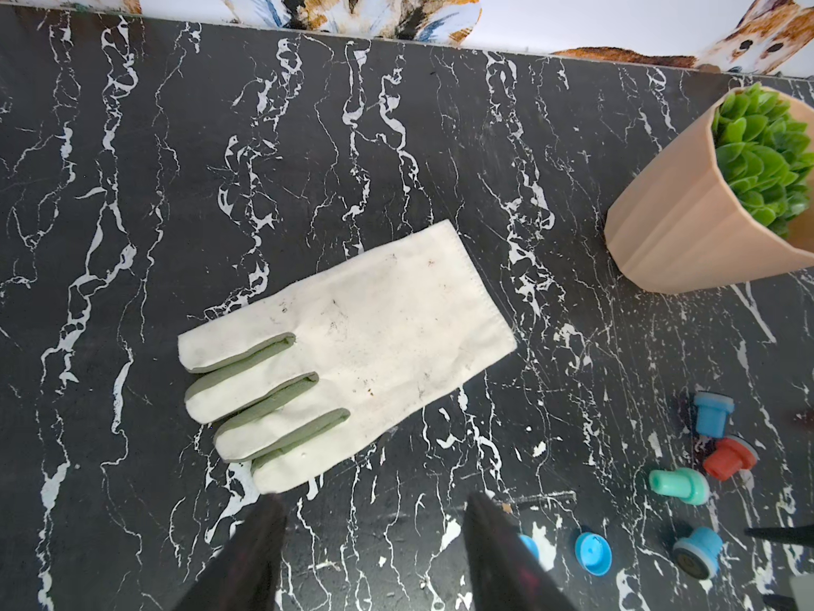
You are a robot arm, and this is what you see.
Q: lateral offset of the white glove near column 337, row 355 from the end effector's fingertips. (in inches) left by 1.3 inches
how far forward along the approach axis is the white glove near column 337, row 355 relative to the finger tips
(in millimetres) roughly 178 millimetres
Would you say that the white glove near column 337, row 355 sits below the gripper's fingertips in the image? no
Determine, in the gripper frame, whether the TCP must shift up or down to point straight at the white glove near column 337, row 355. down
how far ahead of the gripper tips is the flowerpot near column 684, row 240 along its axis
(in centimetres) roughly 21.2 centimetres
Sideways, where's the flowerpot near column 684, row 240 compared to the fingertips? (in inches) right by 9.5 inches
